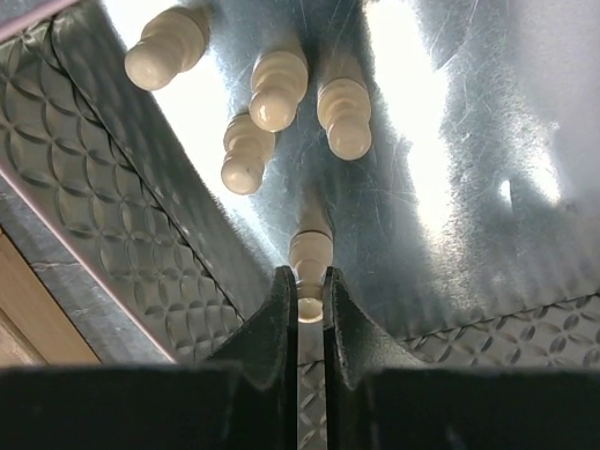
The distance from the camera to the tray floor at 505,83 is 13.2 centimeters.
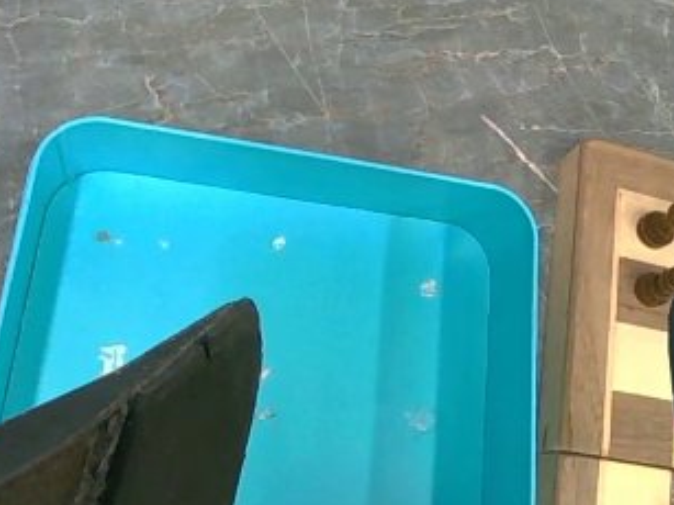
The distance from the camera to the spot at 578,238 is 37.0 centimeters.
